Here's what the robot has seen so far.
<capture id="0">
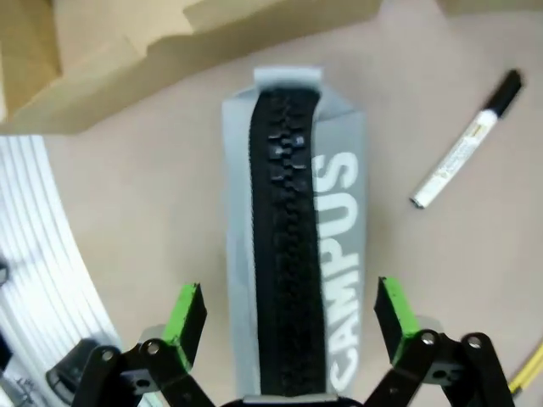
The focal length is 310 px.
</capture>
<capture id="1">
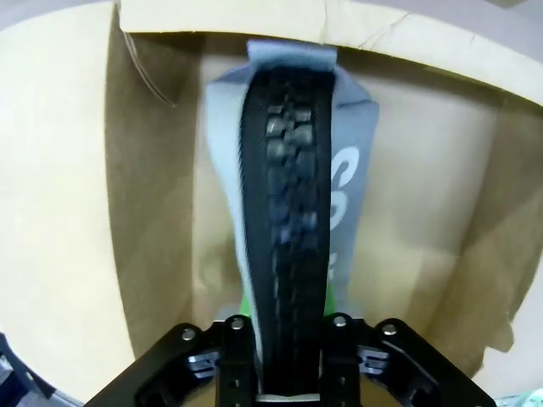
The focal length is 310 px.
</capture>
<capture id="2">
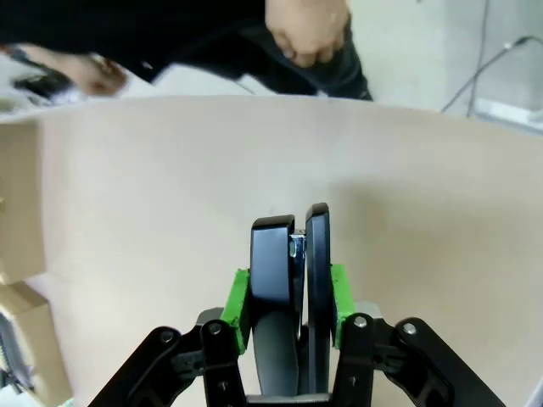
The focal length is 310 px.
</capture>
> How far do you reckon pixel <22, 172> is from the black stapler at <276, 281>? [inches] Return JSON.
{"result_in": 17.4}
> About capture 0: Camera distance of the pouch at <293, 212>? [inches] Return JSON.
{"result_in": 4.5}
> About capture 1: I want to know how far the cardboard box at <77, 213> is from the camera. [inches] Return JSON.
{"result_in": 4.4}
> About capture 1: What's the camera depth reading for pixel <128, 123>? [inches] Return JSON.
{"result_in": 4.4}
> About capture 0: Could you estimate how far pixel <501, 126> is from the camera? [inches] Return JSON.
{"result_in": 7.0}
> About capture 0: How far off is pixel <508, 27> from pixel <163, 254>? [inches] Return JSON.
{"result_in": 12.9}
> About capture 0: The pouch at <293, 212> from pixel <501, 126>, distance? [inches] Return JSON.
{"result_in": 7.2}
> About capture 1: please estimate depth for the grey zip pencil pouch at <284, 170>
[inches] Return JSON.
{"result_in": 3.0}
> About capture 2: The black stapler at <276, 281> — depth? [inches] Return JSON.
{"result_in": 5.2}
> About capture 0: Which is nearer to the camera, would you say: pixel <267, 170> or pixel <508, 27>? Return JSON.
{"result": "pixel <267, 170>"}
